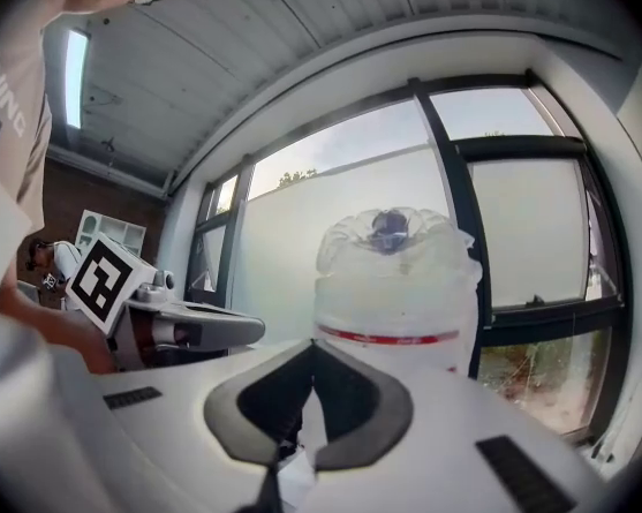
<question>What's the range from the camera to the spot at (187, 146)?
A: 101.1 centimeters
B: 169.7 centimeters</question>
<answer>B: 169.7 centimeters</answer>
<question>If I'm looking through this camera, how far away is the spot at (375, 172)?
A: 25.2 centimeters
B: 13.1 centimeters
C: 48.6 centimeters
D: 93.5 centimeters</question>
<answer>D: 93.5 centimeters</answer>
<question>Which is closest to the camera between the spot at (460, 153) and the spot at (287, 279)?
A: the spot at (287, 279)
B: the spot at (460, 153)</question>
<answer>B: the spot at (460, 153)</answer>
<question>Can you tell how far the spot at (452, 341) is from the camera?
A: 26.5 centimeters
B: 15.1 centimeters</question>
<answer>B: 15.1 centimeters</answer>
